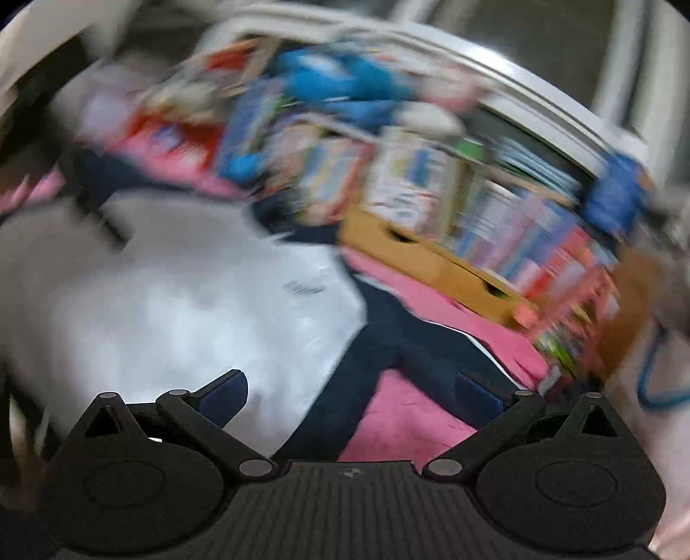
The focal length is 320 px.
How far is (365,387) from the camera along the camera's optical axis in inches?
9.98

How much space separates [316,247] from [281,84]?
464 mm

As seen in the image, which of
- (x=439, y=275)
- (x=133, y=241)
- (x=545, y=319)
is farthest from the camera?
(x=439, y=275)

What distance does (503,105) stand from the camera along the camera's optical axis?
0.686 meters

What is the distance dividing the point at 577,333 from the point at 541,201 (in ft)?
0.989

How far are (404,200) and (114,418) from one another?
65.8 cm

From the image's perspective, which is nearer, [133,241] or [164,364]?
[164,364]

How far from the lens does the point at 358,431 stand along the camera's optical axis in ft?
0.717

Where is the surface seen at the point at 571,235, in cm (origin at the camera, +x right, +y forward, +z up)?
(49.3, 60.5, 13.4)

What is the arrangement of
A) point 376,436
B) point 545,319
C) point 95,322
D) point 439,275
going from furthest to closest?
point 439,275
point 545,319
point 376,436
point 95,322

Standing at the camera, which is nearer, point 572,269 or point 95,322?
point 95,322

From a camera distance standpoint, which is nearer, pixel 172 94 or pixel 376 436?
pixel 376 436

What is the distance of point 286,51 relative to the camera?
0.664m

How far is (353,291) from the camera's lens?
1.392ft

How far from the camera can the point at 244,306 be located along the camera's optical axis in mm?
277

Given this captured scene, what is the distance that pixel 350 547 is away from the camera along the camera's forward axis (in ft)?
0.120

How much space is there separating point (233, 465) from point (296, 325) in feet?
0.780

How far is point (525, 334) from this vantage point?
0.546m

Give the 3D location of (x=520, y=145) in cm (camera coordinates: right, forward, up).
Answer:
(44.3, 70.8, 39.3)

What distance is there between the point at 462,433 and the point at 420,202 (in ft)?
1.654

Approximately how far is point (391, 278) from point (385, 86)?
0.434 meters

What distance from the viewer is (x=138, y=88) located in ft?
2.129

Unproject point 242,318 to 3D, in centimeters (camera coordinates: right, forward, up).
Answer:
(-9.1, 25.8, -2.0)
